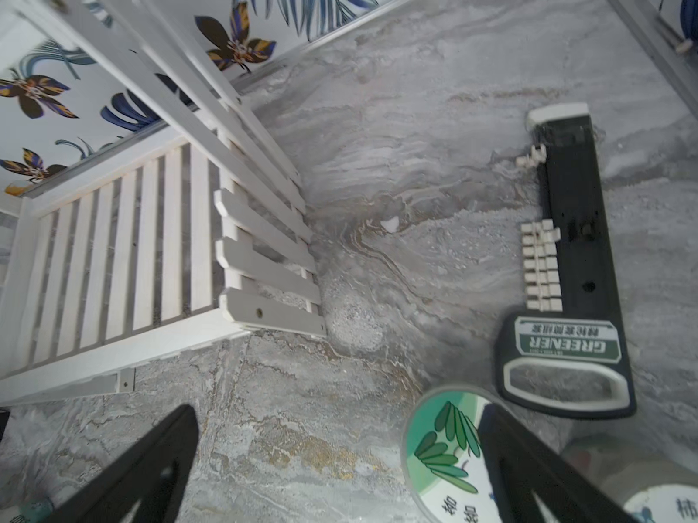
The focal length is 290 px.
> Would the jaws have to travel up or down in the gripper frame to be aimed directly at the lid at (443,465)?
Down
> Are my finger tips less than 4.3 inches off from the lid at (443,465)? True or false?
False
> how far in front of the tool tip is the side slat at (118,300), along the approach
6.0 inches
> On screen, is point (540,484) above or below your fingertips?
Below
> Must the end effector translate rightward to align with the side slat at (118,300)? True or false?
False
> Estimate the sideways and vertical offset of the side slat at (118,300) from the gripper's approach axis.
Left 7.9 inches, down 2.4 inches
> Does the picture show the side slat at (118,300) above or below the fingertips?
Above
